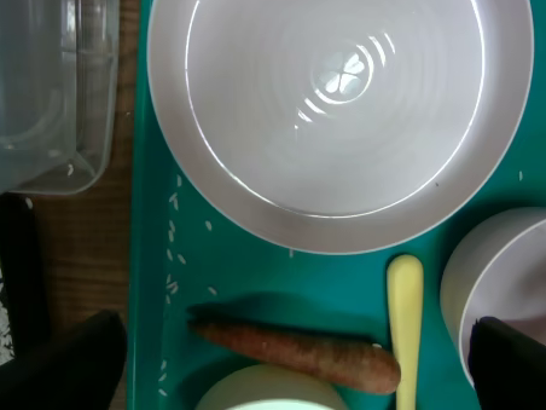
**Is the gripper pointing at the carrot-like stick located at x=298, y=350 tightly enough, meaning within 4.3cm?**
no

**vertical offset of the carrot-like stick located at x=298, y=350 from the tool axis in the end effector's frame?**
10.5cm down

